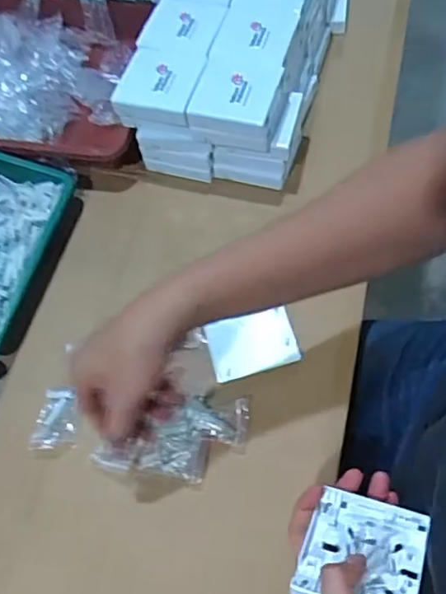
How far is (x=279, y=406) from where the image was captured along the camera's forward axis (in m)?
0.533

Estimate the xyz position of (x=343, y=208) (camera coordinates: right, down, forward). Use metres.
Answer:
(0.089, -0.063, 0.404)

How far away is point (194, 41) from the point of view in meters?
0.628

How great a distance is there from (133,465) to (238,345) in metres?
0.152

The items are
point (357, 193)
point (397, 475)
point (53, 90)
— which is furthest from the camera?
point (53, 90)

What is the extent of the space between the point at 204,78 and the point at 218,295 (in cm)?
29.9

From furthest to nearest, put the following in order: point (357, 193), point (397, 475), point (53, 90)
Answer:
point (53, 90) > point (397, 475) > point (357, 193)

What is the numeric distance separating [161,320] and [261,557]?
231mm

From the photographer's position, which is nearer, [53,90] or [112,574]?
[112,574]

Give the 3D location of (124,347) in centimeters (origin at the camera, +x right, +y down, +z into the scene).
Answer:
(-7.1, 3.8, 41.7)

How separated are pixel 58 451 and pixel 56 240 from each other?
25.1 cm

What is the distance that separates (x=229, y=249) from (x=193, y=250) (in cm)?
23.6

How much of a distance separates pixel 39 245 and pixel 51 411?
0.197m

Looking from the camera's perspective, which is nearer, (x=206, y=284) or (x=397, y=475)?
(x=206, y=284)

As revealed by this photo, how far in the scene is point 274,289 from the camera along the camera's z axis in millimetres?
428

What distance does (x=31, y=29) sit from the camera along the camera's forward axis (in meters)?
0.767

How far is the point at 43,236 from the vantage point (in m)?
0.646

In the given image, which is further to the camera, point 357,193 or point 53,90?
point 53,90

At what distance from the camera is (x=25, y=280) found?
62.9 centimetres

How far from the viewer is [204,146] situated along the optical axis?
0.630m

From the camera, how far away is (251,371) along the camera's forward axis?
0.550 metres

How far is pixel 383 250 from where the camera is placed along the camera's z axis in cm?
42.1

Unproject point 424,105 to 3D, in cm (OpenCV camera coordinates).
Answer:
(61.7, -57.7, 168.2)
